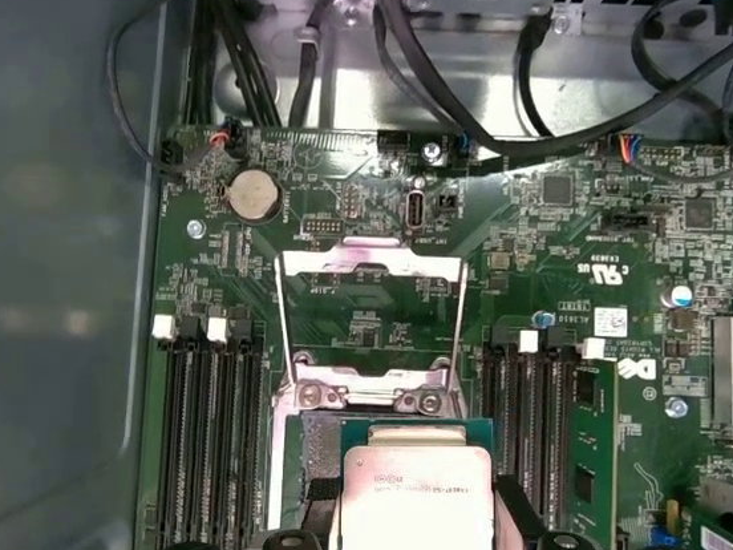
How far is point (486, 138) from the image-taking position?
19.4 centimetres

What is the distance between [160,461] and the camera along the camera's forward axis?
8.15 inches

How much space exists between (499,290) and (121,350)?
0.147 metres

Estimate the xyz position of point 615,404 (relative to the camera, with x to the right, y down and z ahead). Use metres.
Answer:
(0.083, 0.043, 0.172)

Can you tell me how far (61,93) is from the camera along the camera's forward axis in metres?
0.160

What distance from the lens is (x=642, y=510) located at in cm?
19.8

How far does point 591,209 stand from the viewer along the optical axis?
0.693 feet

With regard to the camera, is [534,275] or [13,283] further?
[534,275]

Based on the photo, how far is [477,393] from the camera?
0.673ft

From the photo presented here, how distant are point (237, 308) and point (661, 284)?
0.561 feet

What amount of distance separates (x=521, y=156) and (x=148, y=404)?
17.7cm

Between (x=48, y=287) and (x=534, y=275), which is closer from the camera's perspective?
(x=48, y=287)

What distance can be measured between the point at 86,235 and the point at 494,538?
15.7 centimetres

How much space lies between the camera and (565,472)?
0.196 metres

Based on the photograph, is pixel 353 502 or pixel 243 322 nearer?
pixel 353 502

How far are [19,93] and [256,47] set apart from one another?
0.403 feet

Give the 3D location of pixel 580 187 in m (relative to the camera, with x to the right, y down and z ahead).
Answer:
(0.088, -0.036, 0.212)

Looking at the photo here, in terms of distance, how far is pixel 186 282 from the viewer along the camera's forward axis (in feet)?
0.710

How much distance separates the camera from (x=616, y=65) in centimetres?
23.0

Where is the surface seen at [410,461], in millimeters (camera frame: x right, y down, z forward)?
(13, 53, 149)

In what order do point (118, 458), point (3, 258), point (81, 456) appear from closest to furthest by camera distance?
point (3, 258) → point (81, 456) → point (118, 458)

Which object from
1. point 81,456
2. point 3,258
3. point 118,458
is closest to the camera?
point 3,258

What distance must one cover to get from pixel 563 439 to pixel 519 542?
92mm
